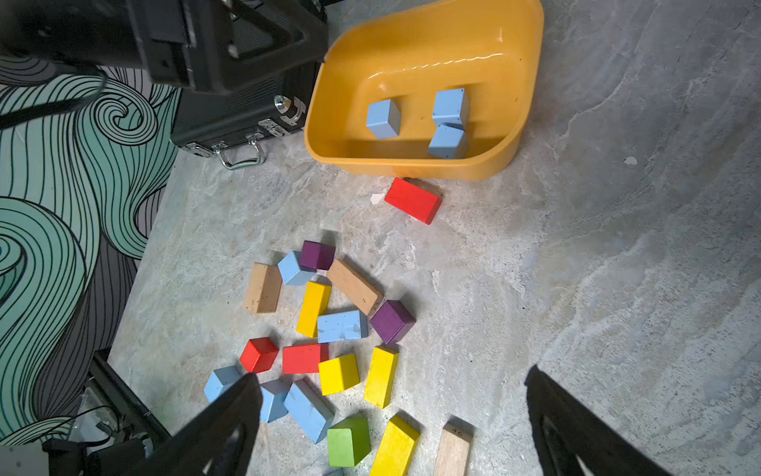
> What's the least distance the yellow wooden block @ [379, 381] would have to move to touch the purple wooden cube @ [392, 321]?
1.0 cm.
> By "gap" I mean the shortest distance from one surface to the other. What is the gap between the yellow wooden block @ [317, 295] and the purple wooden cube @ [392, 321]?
8.2 cm.
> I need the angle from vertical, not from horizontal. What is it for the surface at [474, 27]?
10 degrees.
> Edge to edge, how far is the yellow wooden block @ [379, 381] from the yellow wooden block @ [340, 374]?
1.4 cm.
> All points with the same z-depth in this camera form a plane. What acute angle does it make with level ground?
30 degrees.
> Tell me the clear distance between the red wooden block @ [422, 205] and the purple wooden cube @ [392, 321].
8.2 cm.
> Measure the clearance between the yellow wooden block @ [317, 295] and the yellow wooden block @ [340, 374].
3.8 cm.
